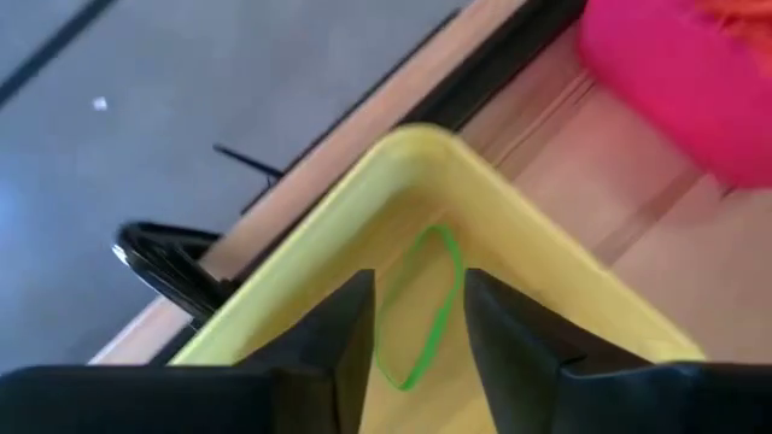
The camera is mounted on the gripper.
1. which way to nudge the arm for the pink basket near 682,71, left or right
Right
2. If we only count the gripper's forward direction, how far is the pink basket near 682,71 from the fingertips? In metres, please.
0.059 metres
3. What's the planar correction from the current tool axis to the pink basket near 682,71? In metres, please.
0.100 metres right / 0.058 metres up
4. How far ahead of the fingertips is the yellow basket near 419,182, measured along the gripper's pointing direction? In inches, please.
3.0 inches
